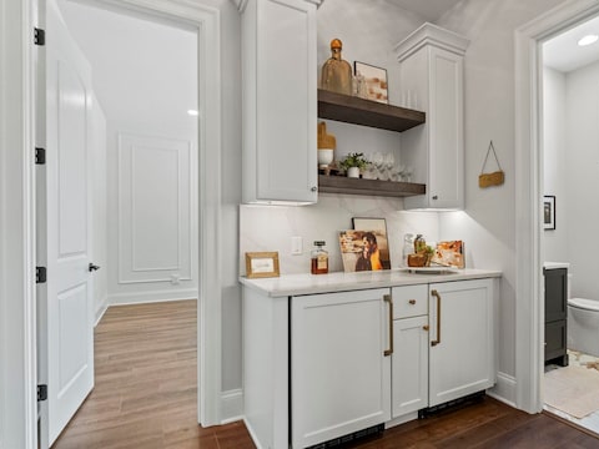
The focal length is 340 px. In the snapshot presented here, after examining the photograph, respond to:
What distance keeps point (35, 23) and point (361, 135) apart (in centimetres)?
191

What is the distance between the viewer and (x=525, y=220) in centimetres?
200

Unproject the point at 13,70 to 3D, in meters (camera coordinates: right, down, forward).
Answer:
(-1.23, -0.67, 1.61)

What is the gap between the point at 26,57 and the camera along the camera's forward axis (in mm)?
1668

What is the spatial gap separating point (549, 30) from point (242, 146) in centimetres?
200

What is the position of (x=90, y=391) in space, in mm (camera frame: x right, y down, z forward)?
(-1419, 1148, 2499)

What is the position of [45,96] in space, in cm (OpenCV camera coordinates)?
(-124, -63, 182)

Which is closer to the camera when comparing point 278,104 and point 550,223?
point 278,104

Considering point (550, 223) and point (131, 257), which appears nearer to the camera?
point (550, 223)

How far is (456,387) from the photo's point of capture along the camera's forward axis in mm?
2024

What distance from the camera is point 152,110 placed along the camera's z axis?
5010 millimetres

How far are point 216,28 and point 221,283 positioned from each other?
1.52 meters

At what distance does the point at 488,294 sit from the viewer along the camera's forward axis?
7.04ft

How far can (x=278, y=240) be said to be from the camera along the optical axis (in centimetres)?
223

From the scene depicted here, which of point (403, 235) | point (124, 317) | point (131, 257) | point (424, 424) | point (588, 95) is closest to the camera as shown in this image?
point (424, 424)

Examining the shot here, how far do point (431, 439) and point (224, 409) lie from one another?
1.20 metres

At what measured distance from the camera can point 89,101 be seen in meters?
2.63

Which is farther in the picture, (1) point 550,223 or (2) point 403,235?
(1) point 550,223

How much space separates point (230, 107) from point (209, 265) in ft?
3.15

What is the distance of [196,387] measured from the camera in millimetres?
2561

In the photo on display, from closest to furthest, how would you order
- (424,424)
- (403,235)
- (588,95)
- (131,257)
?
(424,424)
(403,235)
(588,95)
(131,257)

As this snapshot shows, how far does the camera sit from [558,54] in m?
3.13

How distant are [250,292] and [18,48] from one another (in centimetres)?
155
